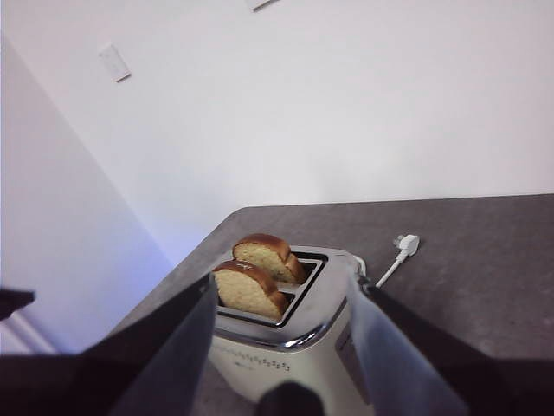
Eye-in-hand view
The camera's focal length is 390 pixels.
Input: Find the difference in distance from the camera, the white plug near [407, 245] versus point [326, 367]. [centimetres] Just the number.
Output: 29.1
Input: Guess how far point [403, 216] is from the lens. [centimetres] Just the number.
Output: 82.2
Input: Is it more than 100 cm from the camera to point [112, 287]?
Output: Yep
